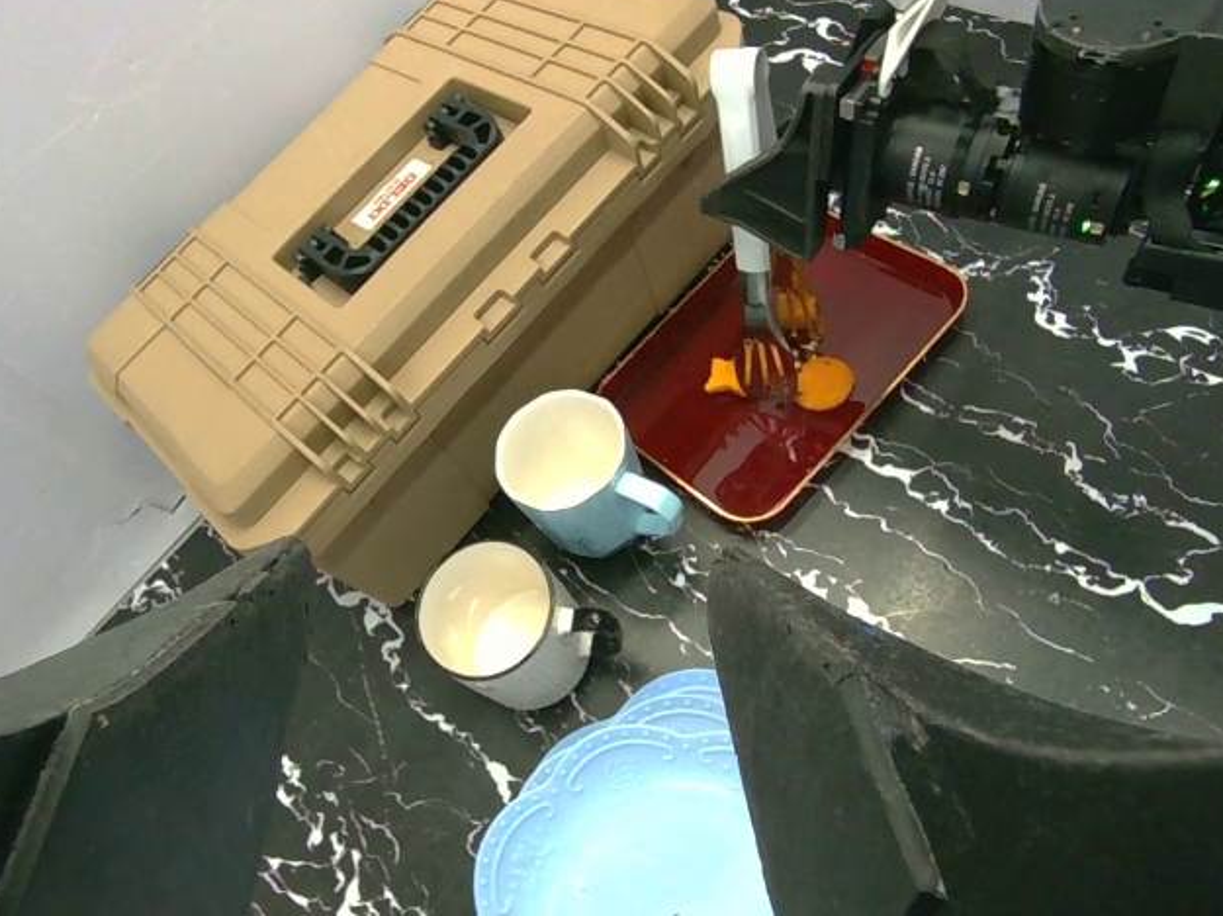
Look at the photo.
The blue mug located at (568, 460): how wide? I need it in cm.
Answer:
7.4 cm wide.
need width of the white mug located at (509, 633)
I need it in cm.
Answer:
That'd be about 7.8 cm.
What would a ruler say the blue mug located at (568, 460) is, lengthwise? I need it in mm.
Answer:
I'd put the blue mug located at (568, 460) at 113 mm.
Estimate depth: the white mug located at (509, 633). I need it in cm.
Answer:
Roughly 49.5 cm from the viewpoint.
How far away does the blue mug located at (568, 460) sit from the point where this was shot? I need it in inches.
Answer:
Around 20.3 in.
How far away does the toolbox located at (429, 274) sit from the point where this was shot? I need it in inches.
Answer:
That's 18.6 in.
